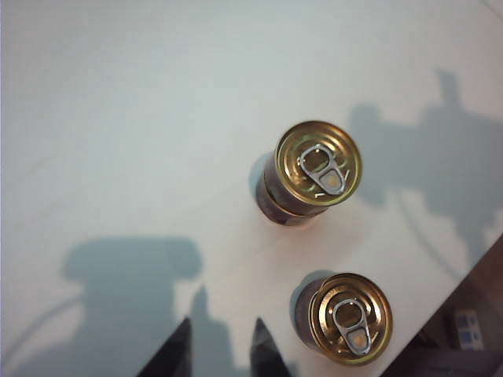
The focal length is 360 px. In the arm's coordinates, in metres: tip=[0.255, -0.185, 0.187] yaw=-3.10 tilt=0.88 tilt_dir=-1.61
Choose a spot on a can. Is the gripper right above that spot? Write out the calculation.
Can: at (343, 310)
Where the gripper would land: (219, 329)
Error right in the image ≈ 0.076 m
Error up in the image ≈ 0.013 m
Image right, in the arm's axes = (cos(yaw), sin(yaw)) = (cos(-3.10), sin(-3.10)) = (-0.999, -0.042)
Image up, in the arm's axes = (-sin(yaw), cos(yaw)) = (0.042, -0.999)
Move = error right × image right + error up × image up = 0.076 × (-0.999, -0.042) + 0.013 × (0.042, -0.999) = (-0.075, -0.016) m
Goal = tip + move = (0.255, -0.185) + (-0.075, -0.016) = (0.180, -0.201) m
Length of the move = √((-0.075)² + (-0.016)²) = 0.077 m
Lined up (within 0.02 m)? 0.077 ≥ 0.02, so no
